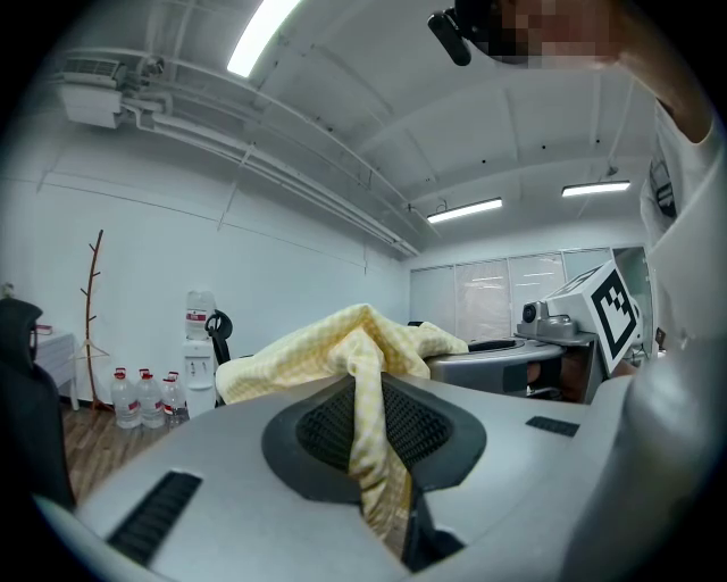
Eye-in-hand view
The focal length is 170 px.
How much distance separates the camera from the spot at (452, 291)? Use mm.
Looks like 3283 mm.
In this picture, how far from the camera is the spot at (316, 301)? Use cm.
238.8 cm or so.
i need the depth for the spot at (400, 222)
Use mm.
Somewhere near 3720 mm.
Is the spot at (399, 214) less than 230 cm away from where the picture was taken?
no
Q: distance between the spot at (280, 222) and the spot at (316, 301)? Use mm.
Looks like 1190 mm.
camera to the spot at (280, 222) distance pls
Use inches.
Around 79.7 in.
